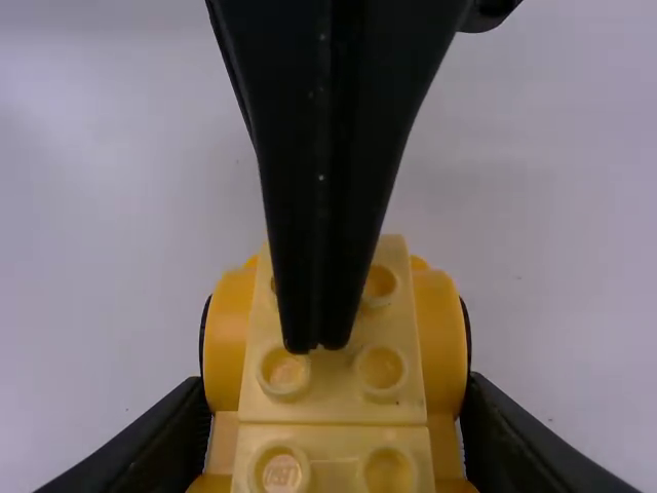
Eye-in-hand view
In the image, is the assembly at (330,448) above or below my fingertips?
below

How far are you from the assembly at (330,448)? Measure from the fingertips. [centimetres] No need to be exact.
3 centimetres

